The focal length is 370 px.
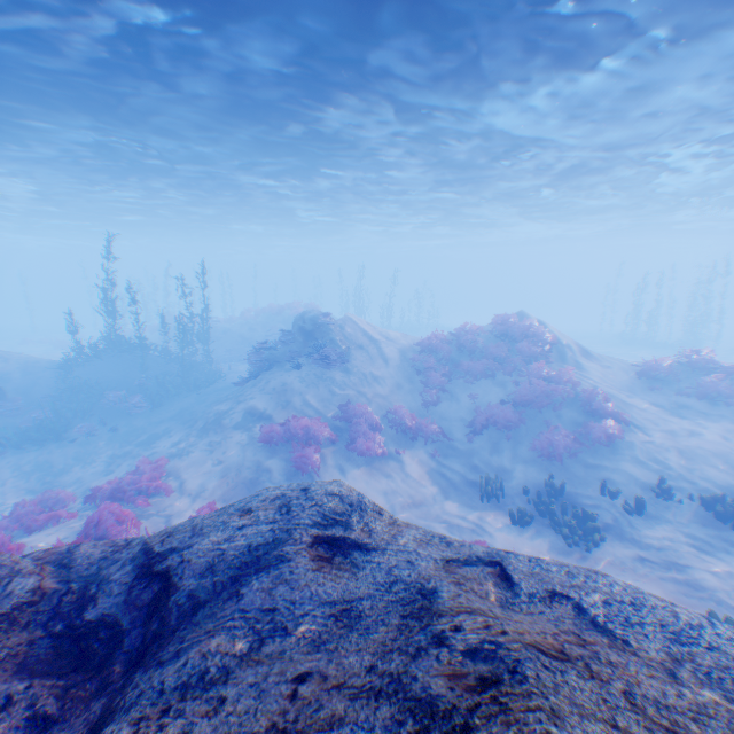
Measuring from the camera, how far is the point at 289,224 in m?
41.4

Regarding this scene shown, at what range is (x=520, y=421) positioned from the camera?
14.5m

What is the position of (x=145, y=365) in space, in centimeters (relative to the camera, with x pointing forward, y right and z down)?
(2102, -1271, -10)

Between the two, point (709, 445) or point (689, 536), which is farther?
point (709, 445)

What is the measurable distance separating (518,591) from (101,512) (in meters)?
9.06

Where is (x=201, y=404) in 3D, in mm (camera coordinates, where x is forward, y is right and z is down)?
(18828, -8502, 1912)

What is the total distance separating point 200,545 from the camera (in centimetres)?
408

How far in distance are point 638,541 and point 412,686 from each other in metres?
10.4

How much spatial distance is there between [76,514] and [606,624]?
12.3m

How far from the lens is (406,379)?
17.3 m

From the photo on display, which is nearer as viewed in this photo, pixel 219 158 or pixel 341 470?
pixel 341 470

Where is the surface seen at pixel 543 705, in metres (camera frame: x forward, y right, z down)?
(2.10, 1.01, 1.94)

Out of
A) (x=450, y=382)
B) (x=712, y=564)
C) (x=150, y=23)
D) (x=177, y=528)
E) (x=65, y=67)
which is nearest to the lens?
(x=177, y=528)

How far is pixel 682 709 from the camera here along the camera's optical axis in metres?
2.65

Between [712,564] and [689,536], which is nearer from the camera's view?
[712,564]

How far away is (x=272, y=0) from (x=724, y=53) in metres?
12.8

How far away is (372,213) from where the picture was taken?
116ft

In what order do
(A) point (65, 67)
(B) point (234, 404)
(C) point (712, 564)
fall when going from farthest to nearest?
(B) point (234, 404) → (A) point (65, 67) → (C) point (712, 564)

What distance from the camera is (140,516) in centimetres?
981

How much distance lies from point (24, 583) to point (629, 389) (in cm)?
1967

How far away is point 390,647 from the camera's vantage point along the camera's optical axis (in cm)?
304

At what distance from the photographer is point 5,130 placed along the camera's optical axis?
16.0 meters

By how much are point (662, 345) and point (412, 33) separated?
37.7 meters
